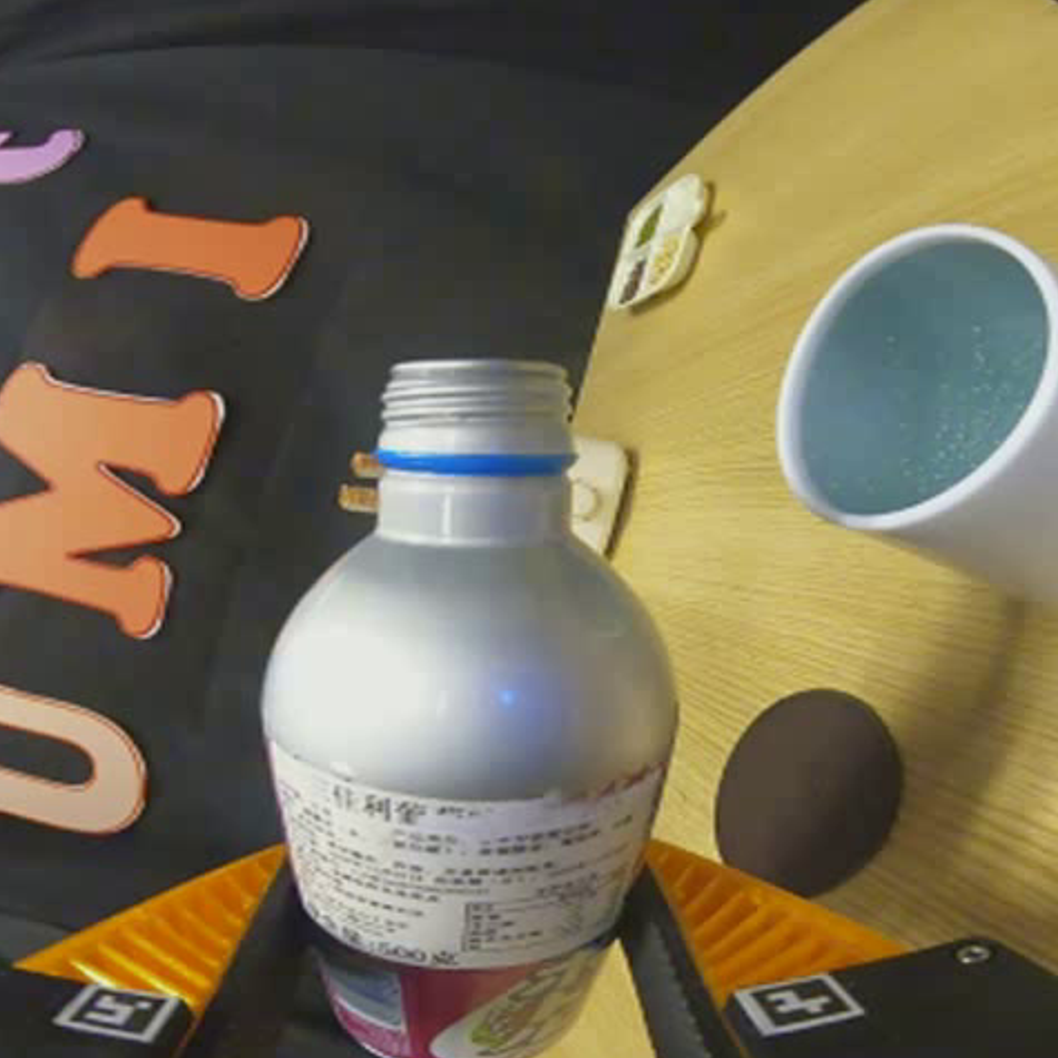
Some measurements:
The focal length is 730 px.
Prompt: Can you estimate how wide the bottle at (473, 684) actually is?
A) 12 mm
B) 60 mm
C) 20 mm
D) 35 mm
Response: B)

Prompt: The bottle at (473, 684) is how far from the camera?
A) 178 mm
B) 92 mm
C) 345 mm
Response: B)

